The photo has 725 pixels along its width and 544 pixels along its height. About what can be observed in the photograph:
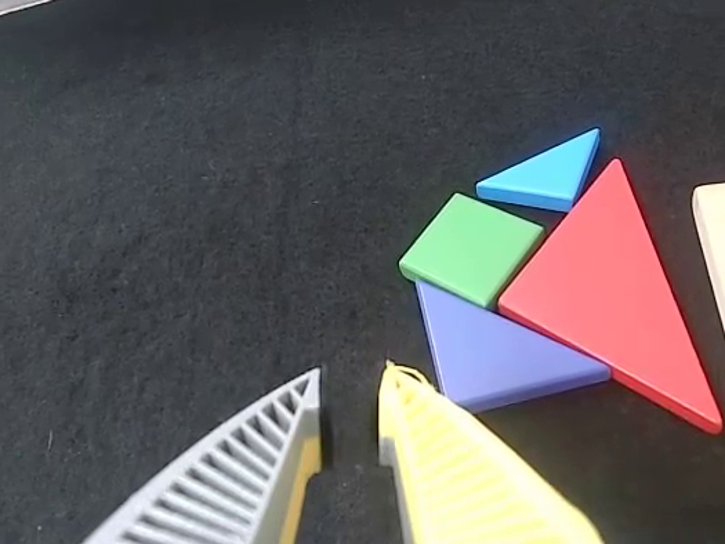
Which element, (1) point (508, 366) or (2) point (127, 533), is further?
(1) point (508, 366)

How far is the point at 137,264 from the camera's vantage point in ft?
0.851

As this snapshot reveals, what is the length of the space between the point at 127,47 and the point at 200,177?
0.124 m

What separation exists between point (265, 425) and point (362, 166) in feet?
0.535

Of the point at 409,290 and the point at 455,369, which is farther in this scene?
the point at 409,290

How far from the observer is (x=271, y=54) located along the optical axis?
1.028ft

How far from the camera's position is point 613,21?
0.264 m

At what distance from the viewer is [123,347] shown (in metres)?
0.238

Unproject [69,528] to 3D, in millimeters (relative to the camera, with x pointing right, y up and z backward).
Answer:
(-95, -83, -203)

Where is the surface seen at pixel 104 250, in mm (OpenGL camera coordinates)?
(-110, 9, -268)

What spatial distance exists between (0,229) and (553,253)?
0.247 meters

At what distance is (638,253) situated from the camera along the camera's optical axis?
194 mm

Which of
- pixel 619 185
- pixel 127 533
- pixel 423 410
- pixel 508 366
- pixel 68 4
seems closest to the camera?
pixel 127 533

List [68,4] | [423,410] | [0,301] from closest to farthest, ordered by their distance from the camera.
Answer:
1. [423,410]
2. [0,301]
3. [68,4]

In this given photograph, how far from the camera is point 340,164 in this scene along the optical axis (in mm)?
260

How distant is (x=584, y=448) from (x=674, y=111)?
0.131 metres

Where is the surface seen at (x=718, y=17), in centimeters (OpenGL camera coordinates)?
(14.0, 10.0, -24.9)

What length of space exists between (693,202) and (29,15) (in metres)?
0.398

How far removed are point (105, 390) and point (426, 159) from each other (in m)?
0.150

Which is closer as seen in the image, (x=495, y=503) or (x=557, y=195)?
(x=495, y=503)

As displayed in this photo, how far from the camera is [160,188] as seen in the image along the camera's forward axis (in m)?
0.281

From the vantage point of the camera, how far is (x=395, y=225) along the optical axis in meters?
0.236

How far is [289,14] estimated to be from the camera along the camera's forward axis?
32.8 cm
